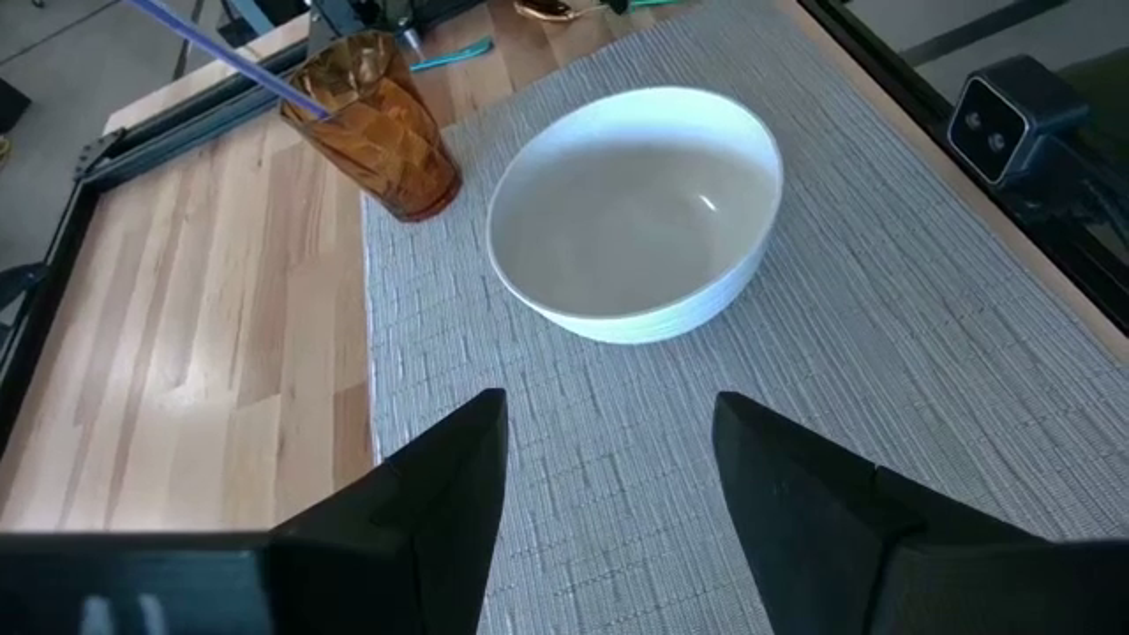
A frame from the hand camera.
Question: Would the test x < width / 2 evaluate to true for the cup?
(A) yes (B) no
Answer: (A)

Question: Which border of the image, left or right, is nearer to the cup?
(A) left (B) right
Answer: (A)

